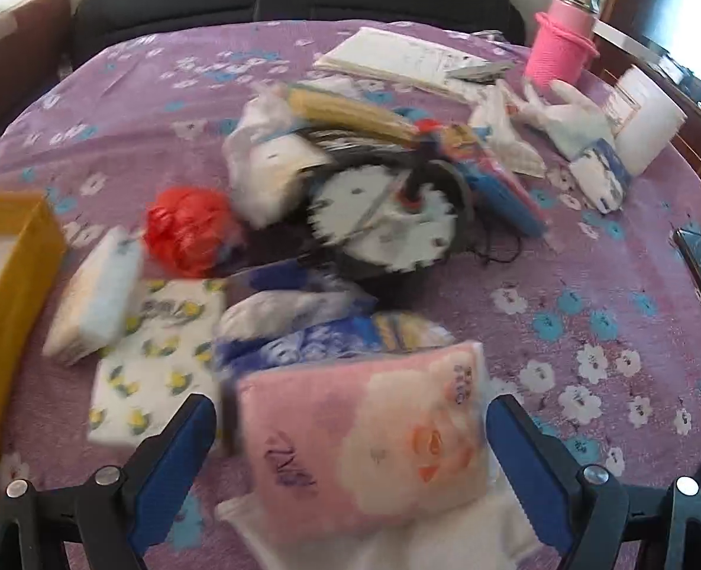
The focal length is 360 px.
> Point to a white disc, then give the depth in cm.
<390, 225>, 13.7 cm
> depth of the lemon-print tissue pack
12.1 cm
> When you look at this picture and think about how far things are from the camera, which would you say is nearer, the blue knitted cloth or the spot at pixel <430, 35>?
This photo doesn't show any blue knitted cloth.
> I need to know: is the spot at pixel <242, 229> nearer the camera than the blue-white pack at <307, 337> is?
No
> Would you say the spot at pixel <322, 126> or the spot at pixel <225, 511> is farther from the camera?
The spot at pixel <322, 126>
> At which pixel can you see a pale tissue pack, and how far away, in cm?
<97, 296>, 11.3 cm
